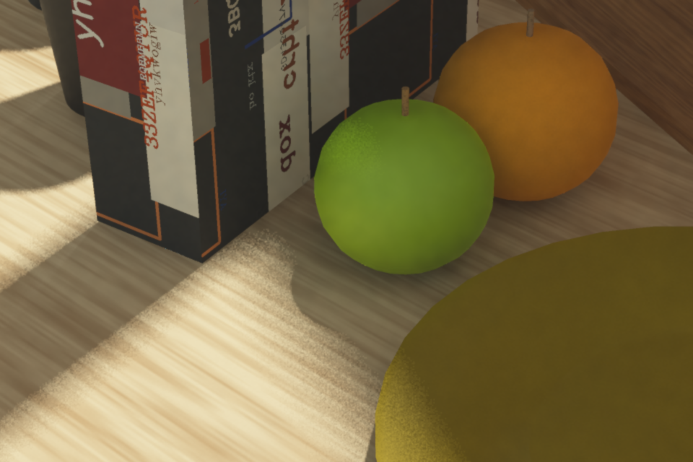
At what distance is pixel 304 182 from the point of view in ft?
2.005

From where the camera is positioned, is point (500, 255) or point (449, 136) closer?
point (449, 136)

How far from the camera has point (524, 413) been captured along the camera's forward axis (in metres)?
0.492

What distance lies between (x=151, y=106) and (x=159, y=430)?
4.57 inches

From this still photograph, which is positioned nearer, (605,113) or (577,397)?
(577,397)

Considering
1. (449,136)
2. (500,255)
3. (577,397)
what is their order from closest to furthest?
(577,397), (449,136), (500,255)

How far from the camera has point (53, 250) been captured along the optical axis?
1.895 feet

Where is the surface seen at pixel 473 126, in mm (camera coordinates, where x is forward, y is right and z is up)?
(568, 46, 38)

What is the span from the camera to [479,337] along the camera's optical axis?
0.514 m

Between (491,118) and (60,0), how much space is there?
0.181 metres

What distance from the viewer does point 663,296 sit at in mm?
536

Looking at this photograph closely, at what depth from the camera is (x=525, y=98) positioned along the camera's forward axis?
56.0 cm

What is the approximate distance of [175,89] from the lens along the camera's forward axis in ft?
1.745

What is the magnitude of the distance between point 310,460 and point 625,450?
96 mm

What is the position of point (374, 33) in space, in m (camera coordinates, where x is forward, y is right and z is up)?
(0.620, 0.011, 0.078)

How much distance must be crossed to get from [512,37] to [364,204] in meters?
0.094

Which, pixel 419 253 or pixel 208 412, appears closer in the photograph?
pixel 208 412

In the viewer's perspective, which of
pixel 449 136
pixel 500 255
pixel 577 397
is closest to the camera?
pixel 577 397

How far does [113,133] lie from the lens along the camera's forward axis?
56.2 centimetres

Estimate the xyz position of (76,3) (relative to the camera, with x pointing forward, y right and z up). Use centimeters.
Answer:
(54.0, -9.2, 7.8)

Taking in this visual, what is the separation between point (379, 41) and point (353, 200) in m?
0.115

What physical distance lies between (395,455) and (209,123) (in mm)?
144

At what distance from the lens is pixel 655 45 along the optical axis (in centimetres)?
68.6
